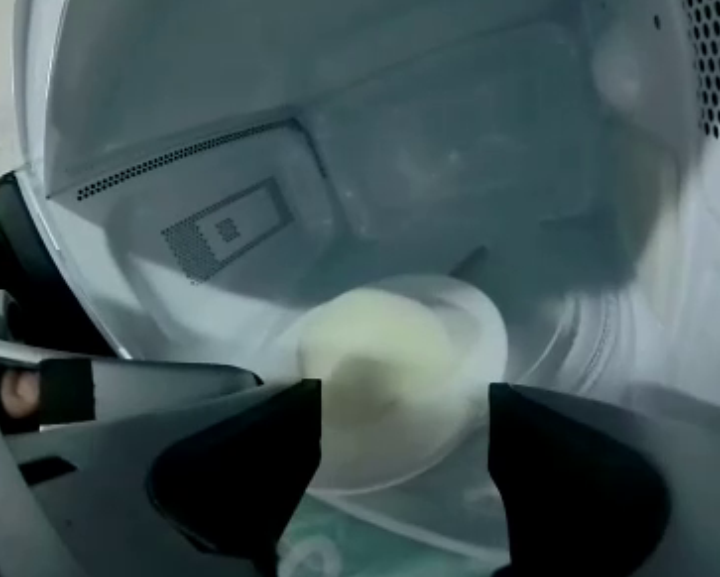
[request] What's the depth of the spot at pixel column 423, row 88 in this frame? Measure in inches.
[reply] It's about 9.2 in away.
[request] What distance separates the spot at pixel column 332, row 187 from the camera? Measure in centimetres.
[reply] Approximately 34.4 cm.
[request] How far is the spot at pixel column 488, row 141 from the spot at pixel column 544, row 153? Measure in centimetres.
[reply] Roughly 5.3 cm in a straight line.
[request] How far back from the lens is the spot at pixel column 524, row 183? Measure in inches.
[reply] The spot at pixel column 524, row 183 sits about 9.6 in away.
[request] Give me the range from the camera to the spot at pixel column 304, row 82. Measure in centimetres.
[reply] I'd say 22.4 cm.
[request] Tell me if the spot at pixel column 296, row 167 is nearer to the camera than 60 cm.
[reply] yes
